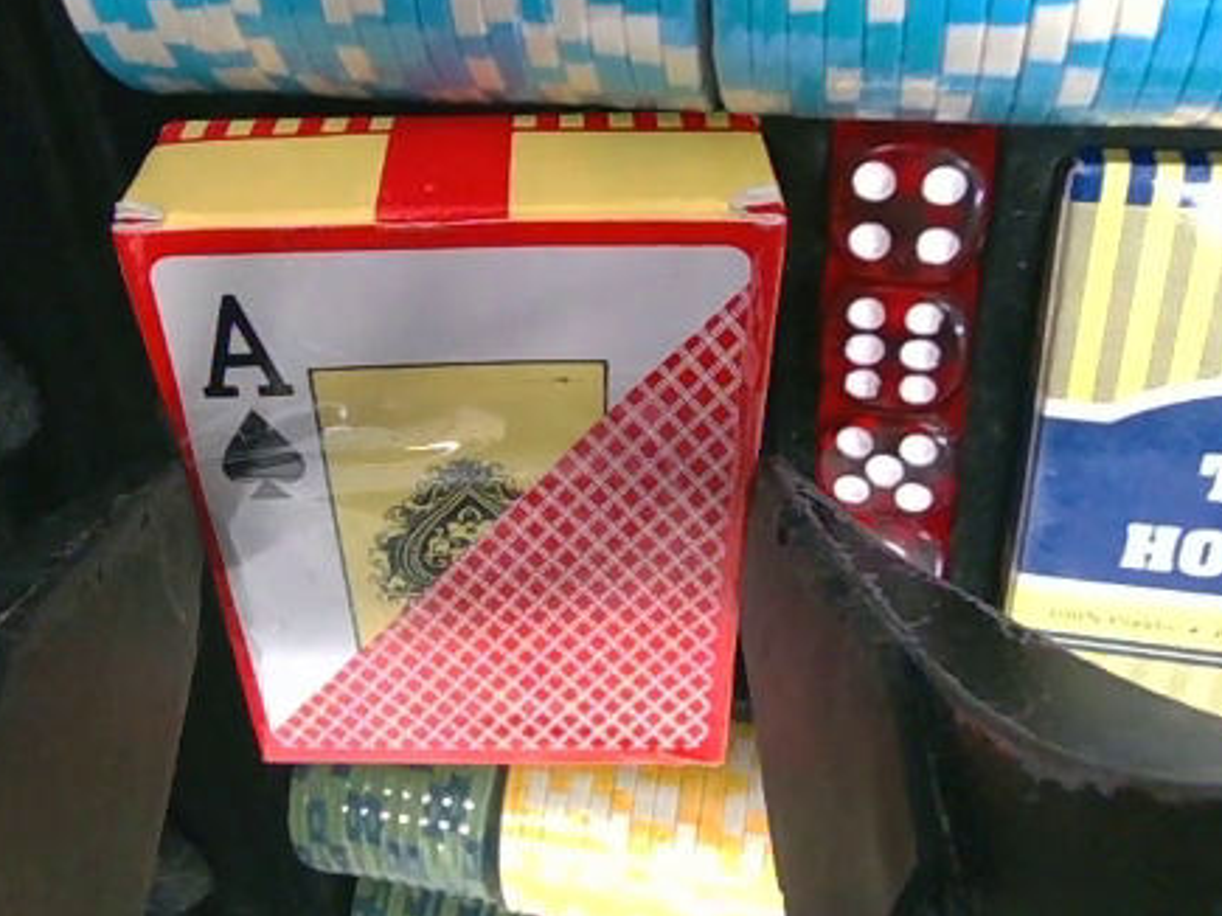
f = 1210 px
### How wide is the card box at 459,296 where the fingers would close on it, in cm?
About 6.2 cm.

